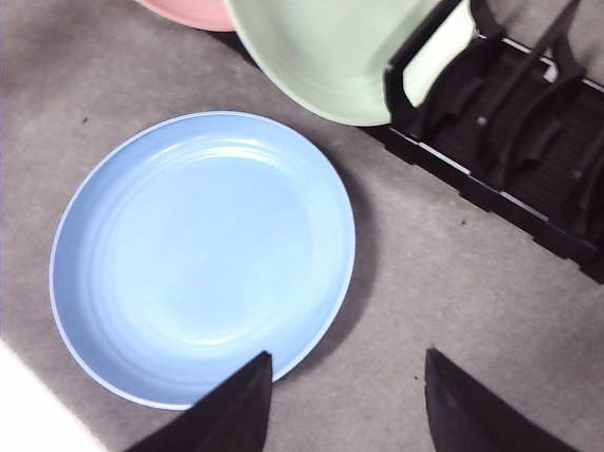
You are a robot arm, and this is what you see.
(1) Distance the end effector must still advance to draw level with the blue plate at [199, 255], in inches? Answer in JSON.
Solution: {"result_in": 7.8}
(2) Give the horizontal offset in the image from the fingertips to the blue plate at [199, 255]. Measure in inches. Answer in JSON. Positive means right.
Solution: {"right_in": -3.9}
